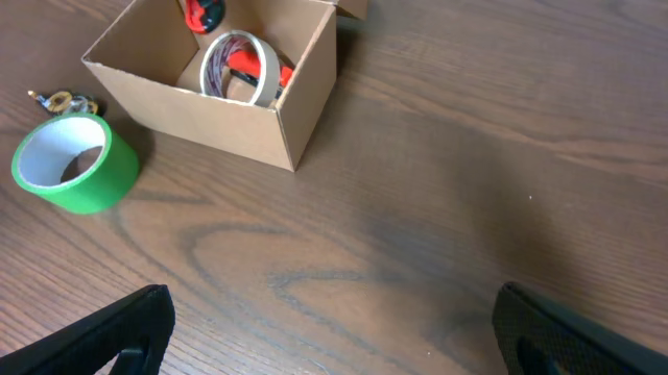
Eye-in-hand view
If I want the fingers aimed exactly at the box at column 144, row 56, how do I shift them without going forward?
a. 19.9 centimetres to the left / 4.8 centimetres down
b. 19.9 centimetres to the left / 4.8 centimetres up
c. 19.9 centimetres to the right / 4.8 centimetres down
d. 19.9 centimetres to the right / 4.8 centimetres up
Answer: b
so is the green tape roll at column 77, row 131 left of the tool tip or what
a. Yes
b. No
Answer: a
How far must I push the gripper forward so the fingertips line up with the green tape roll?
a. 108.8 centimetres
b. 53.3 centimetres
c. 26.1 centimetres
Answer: c
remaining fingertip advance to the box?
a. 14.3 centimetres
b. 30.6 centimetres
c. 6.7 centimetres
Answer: b
